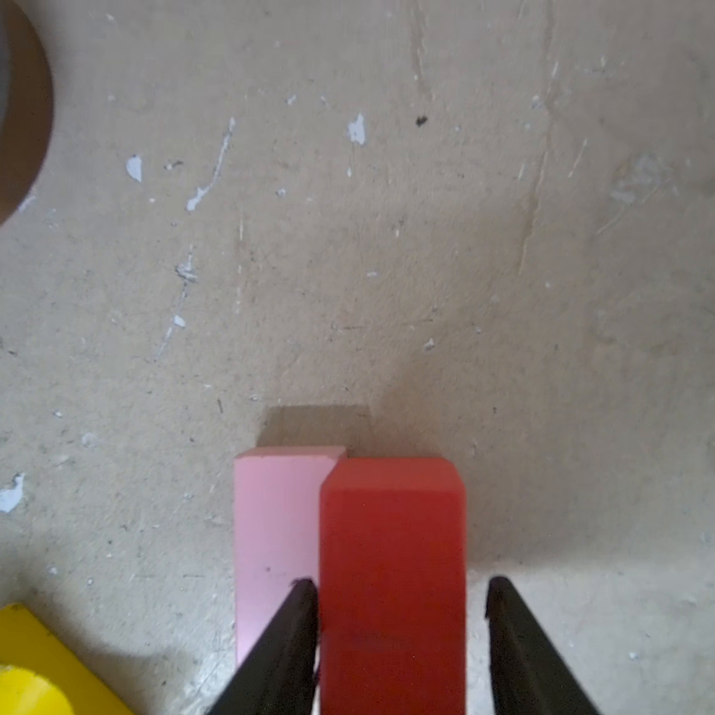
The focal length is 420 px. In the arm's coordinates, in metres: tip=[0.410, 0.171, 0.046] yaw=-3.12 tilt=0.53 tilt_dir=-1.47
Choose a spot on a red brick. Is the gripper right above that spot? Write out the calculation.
Red brick: pixel (391, 575)
Spot straight below the gripper: (395, 605)
Error right in the picture ≈ 0.000 m
Error up in the picture ≈ 0.012 m
Picture right, in the arm's axes = (cos(yaw), sin(yaw)) = (cos(-3.12), sin(-3.12)) = (-1.000, -0.022)
Picture up, in the arm's axes = (-sin(yaw), cos(yaw)) = (0.022, -1.000)
Move = error right * picture right + error up * picture up = 0.000 * (-1.000, -0.022) + 0.012 * (0.022, -1.000) = (0.000, -0.012) m
New position = tip + move = (0.410, 0.171) + (0.000, -0.012) = (0.410, 0.159) m
Length of the move = sqrt(0.000^2 + (-0.012)^2) = 0.012 m
Lined up (within 0.02 m)? 0.012 < 0.02, so yes
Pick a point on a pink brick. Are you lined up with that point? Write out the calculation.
Pink brick: pixel (278, 523)
Spot straight below the gripper: (395, 605)
Error right in the picture ≈ -0.033 m
Error up in the picture ≈ 0.013 m
Picture right, in the arm's axes = (cos(yaw), sin(yaw)) = (cos(-3.12), sin(-3.12)) = (-1.000, -0.022)
Picture up, in the arm's axes = (-sin(yaw), cos(yaw)) = (0.022, -1.000)
Move = error right * picture right + error up * picture up = -0.033 * (-1.000, -0.022) + 0.013 * (0.022, -1.000) = (0.033, -0.012) m
New position = tip + move = (0.410, 0.171) + (0.033, -0.012) = (0.443, 0.159) m
Length of the move = sqrt(0.033^2 + (-0.012)^2) = 0.035 m
Lined up (within 0.02 m)? 0.035 >= 0.02, so no
